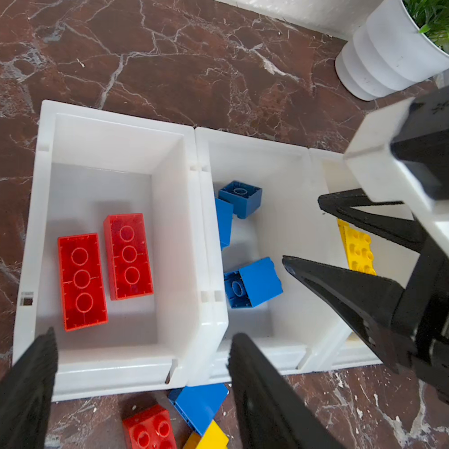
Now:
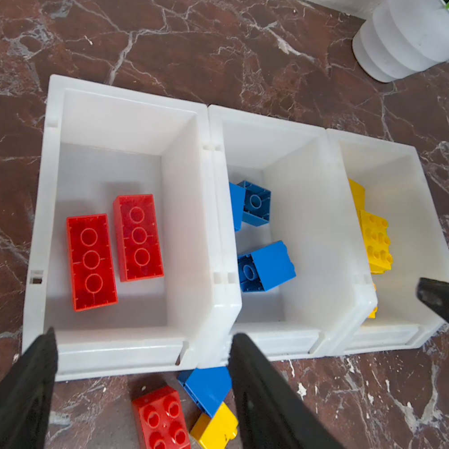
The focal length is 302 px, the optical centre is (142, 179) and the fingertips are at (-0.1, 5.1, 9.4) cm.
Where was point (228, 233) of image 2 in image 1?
[215, 252]
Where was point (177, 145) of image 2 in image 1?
[165, 165]
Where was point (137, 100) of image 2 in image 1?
[126, 124]
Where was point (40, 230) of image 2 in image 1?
[31, 251]
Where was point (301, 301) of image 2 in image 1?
[289, 316]
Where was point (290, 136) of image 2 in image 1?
[275, 155]
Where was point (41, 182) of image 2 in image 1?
[33, 203]
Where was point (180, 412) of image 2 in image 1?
[170, 432]
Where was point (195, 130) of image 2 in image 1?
[182, 152]
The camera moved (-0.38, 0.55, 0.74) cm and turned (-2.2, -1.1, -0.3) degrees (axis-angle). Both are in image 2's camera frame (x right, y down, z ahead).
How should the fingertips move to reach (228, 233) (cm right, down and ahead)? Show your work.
In image 1: (215, 252)
Lens distortion: small
Without the rotation = (215, 252) rotated by (2.2, 1.1, 0.3) degrees = (220, 241)
Parallax in x = 220 - 228 = -8 px, too small to triangulate
Depth: about 20.8 cm
Right of the camera: about 5.9 cm
Down from the camera: about 3.5 cm
Offset = (right, down, depth) - fingertips = (5.9, 3.5, 20.8) - (-0.1, 5.1, 9.4) = (6.0, -1.6, 11.4) cm
Would closing now pinch that exact spot? no
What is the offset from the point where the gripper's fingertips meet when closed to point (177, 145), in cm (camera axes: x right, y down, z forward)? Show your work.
In image 1: (165, 165)
Lens distortion: small
Without the rotation = (165, 165) rotated by (2.2, 1.1, 0.3) degrees = (171, 153)
Parallax in y = 153 - 145 = 8 px, too small to triangulate
Depth: about 26.3 cm
Right of the camera: about 3.0 cm
Down from the camera: about -2.8 cm
Offset = (right, down, depth) - fingertips = (3.0, -2.8, 26.3) - (-0.1, 5.1, 9.4) = (3.1, -7.9, 16.9) cm
Would closing now pinch that exact spot? no
